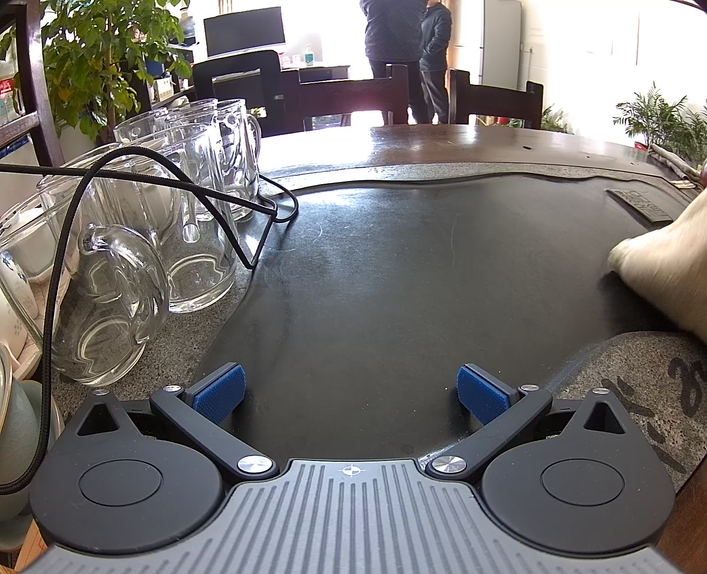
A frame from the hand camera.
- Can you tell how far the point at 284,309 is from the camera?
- 192 millimeters
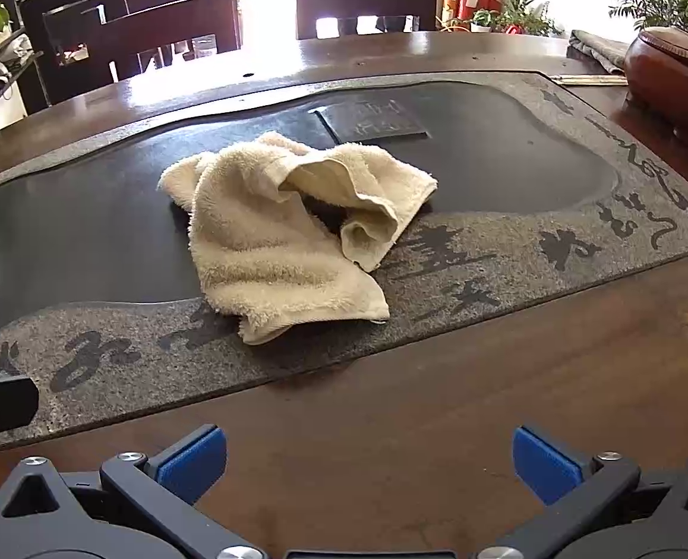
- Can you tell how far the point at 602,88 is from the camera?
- 572 millimeters
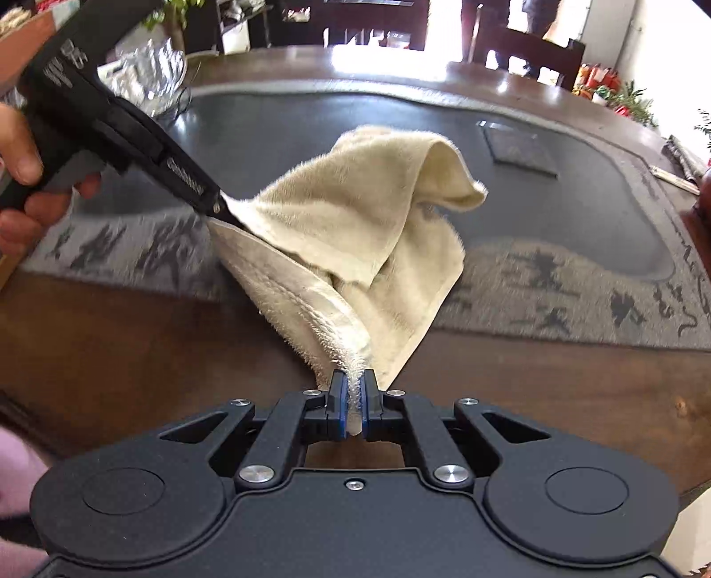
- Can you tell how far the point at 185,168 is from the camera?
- 137 millimeters
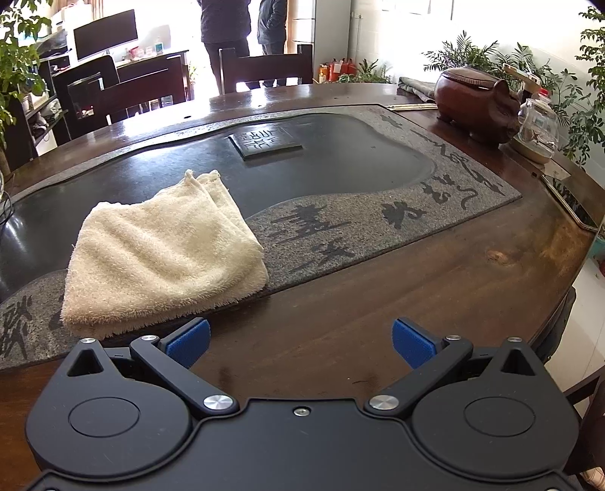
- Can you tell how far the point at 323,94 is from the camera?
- 613 millimeters
